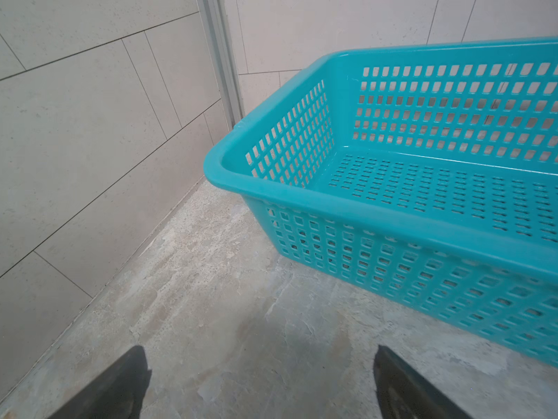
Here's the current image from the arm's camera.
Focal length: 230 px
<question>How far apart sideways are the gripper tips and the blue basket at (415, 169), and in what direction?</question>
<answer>The left-right offset of the blue basket at (415, 169) with respect to the end effector is 18.1 cm right.</answer>
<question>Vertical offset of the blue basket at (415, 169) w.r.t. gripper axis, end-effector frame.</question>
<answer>The vertical component of the blue basket at (415, 169)'s offset from the gripper axis, in the wrist image, is 1.4 cm up.</answer>
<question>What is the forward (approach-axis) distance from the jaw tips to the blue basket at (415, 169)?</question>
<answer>Along the tool axis, the blue basket at (415, 169) sits beyond the tool tip by 20.6 cm.</answer>
